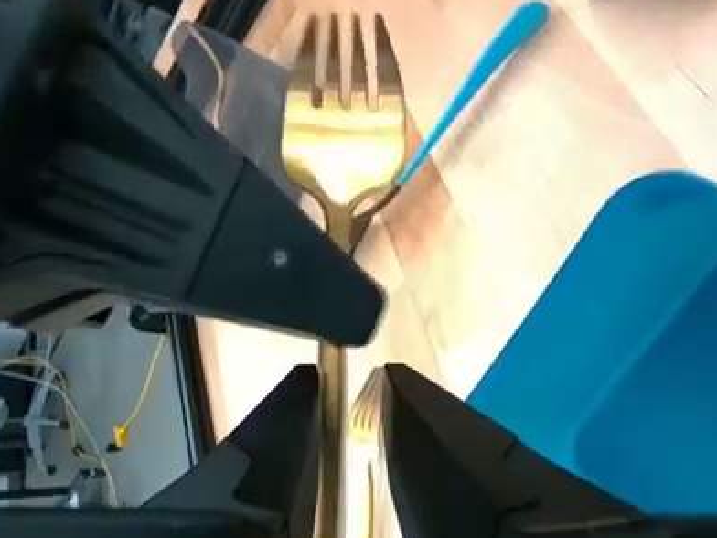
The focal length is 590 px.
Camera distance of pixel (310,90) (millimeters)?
About 125 mm
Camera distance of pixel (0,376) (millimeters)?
About 3894 mm
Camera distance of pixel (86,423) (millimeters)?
About 3467 mm
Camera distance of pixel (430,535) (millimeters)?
About 78 mm
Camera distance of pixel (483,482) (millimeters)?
About 65 mm
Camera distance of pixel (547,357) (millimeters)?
About 216 mm
